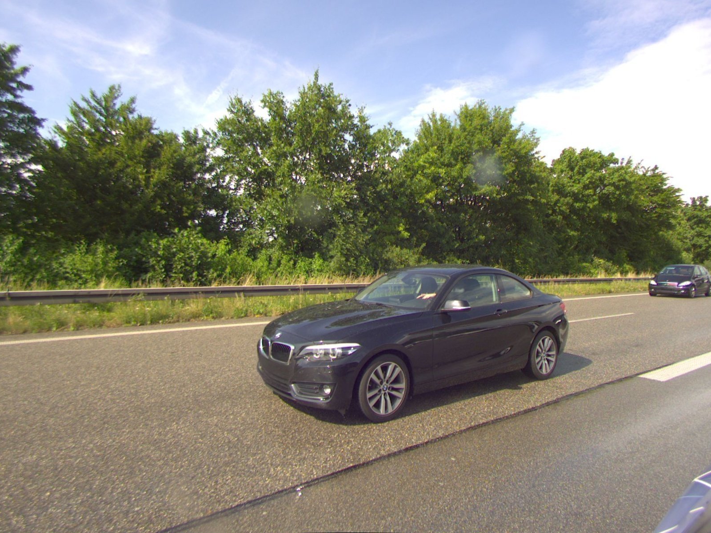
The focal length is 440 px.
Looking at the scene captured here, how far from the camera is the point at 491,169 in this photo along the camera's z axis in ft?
71.2

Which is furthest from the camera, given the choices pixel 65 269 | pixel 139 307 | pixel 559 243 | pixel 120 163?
pixel 559 243

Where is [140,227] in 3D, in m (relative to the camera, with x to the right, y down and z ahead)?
(-7.42, -1.32, 15.19)

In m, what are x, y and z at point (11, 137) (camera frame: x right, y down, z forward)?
(-9.70, -3.50, 12.34)

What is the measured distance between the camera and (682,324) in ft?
35.2

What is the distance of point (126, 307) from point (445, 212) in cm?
1707

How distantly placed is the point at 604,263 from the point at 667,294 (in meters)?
9.41

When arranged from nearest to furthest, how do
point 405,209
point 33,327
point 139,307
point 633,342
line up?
1. point 633,342
2. point 33,327
3. point 139,307
4. point 405,209

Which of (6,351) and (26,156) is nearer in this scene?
(6,351)

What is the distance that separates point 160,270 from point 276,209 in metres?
5.73

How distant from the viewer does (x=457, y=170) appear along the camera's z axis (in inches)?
846

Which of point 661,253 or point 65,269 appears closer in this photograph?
point 65,269

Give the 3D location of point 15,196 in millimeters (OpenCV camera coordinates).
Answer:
(-10544, -2102, 13617)

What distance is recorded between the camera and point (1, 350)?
6.99 m

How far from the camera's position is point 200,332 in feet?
29.1

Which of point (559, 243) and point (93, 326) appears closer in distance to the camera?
point (93, 326)

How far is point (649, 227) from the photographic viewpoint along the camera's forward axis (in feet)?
114

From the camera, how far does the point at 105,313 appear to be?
10160 millimetres

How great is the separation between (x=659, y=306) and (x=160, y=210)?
18.7 metres

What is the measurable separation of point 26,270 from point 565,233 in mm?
28310

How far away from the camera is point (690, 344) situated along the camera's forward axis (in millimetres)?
8173

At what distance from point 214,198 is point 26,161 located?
6.78 m

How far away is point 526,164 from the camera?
23.6m
